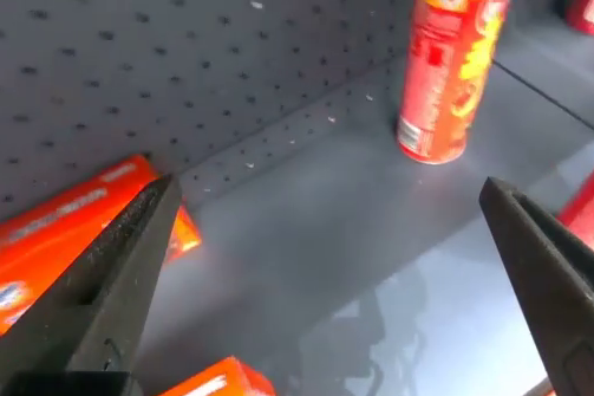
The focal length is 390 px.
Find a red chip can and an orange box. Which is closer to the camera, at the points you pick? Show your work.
Red chip can: at (458, 18), depth ≈ 26.8 cm
Orange box: at (230, 387), depth ≈ 21.3 cm
Comparison: 21.3 < 26.8
Closer: orange box
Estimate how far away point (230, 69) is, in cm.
31.5
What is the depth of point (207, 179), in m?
0.384
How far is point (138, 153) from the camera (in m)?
0.324
